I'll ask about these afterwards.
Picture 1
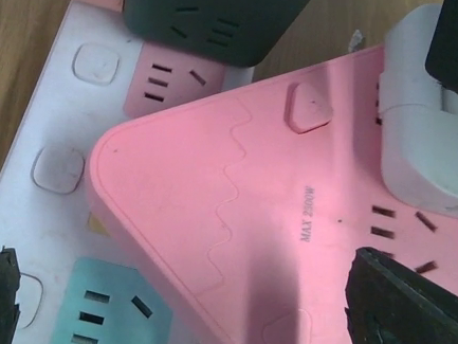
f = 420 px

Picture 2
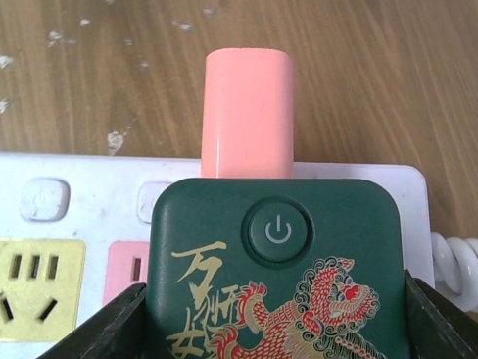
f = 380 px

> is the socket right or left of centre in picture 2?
left
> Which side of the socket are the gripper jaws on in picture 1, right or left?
right
